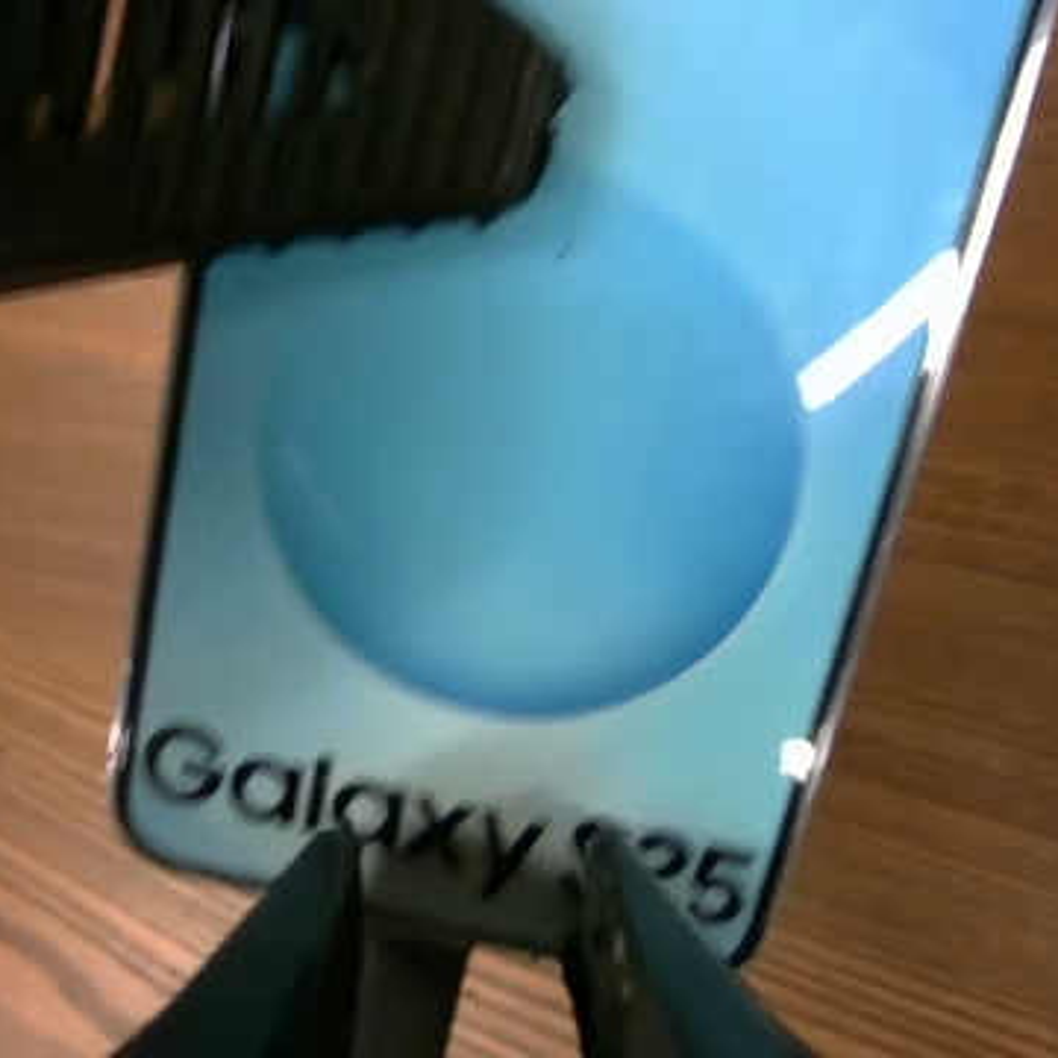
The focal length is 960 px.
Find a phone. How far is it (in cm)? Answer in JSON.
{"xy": [545, 436], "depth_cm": 8.9}
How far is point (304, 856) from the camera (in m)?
0.083
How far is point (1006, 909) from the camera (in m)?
0.249
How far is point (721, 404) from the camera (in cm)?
8.8
